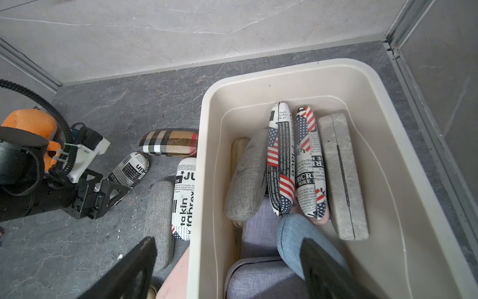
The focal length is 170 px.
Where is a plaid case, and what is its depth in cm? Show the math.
Position in the image: (170, 143)
Endpoints: (167, 156), (169, 130)
Apparent size = √((169 − 167)² + (156 − 130)²) = 26 px
Actual size ≈ 6.1 cm
Depth = focal length × actual size ÷ apparent size = 170 × 6.1 ÷ 26 = 39.9 cm
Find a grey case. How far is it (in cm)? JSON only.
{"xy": [346, 201], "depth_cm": 21.9}
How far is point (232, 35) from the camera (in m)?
0.483
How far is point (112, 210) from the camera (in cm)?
40.6
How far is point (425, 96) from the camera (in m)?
0.393
